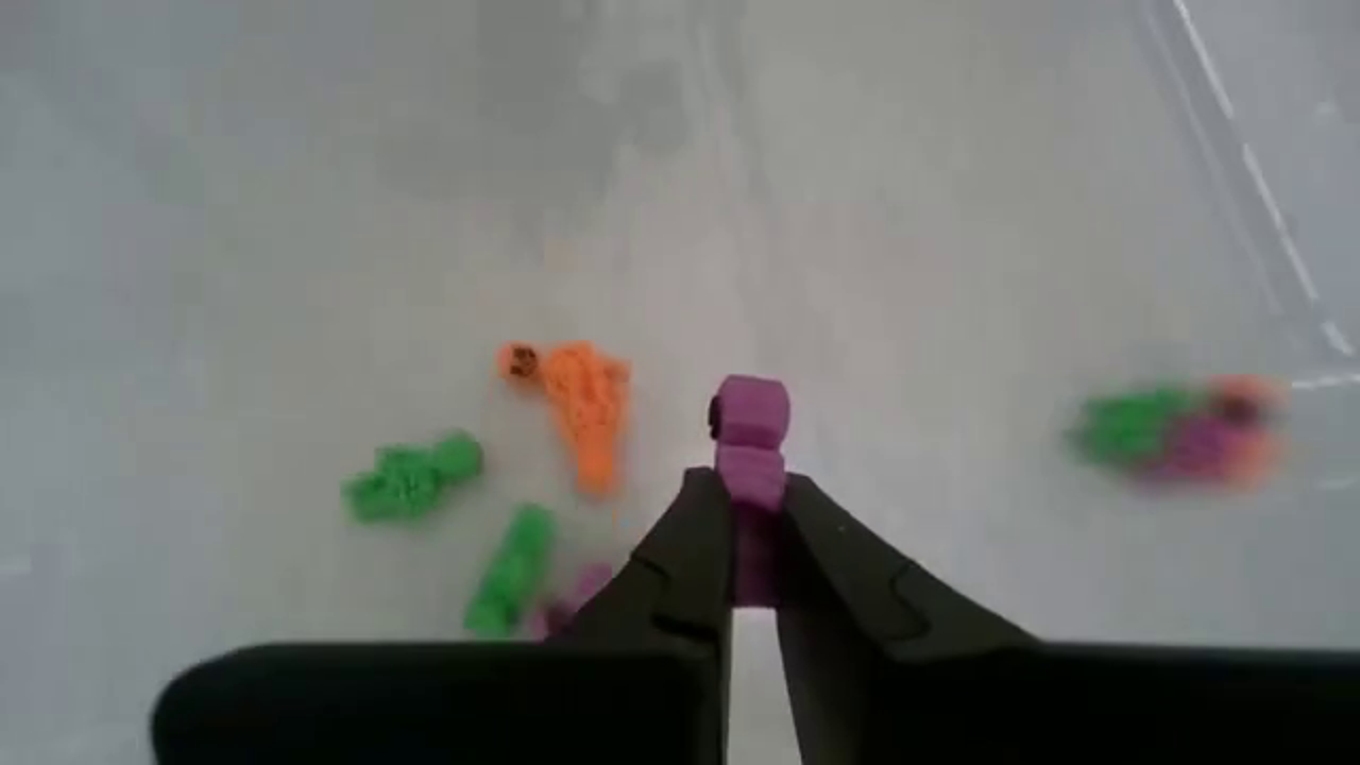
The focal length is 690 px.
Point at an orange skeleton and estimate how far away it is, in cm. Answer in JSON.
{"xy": [579, 375], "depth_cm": 19.3}
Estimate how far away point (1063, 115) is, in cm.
25.3
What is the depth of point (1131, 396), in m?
0.216
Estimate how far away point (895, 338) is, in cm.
21.6
